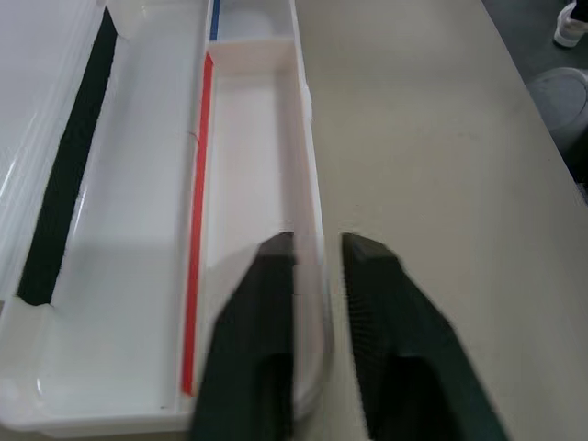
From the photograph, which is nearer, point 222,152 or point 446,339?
point 446,339

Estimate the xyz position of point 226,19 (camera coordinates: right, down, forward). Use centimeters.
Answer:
(-3.1, -9.4, 16.7)

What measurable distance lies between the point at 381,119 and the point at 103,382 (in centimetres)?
13.3

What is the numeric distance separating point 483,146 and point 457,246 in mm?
49

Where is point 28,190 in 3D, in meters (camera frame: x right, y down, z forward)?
(-0.073, -0.009, 0.098)

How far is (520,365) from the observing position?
0.326 feet

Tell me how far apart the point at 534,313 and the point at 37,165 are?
0.497ft

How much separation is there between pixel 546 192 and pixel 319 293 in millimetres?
92

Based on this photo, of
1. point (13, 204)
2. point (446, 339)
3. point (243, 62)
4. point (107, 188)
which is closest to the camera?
point (446, 339)

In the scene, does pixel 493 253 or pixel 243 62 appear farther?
pixel 243 62

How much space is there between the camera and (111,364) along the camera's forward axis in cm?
10.2

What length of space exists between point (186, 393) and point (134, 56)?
0.478 feet

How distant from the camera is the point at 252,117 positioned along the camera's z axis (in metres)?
0.157

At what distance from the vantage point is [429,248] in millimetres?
119

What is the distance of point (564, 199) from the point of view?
0.127 m

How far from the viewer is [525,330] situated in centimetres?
10.4

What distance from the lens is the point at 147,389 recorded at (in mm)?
97

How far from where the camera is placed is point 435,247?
11.9 cm

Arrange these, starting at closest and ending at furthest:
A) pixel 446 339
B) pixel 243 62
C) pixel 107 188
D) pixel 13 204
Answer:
pixel 446 339, pixel 13 204, pixel 107 188, pixel 243 62

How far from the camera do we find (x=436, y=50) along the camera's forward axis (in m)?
0.172

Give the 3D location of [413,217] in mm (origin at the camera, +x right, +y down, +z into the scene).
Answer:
(42, -2, 126)

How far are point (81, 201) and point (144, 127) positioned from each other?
3.8 cm

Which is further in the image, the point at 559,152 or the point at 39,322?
the point at 559,152
